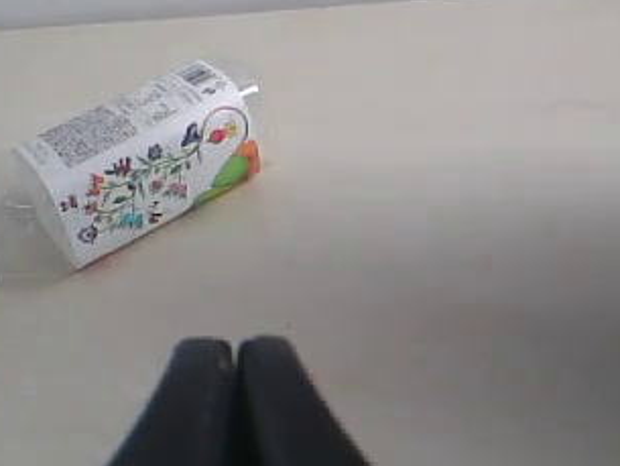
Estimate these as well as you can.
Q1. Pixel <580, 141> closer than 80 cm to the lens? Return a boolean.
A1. true

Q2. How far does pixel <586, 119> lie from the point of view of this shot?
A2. 54.0 cm

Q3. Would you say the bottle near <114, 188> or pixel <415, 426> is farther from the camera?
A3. the bottle near <114, 188>

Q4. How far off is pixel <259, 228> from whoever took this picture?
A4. 51.4 cm

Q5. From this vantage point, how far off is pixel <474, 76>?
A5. 59.2 cm

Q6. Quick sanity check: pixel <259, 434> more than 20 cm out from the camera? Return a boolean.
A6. false

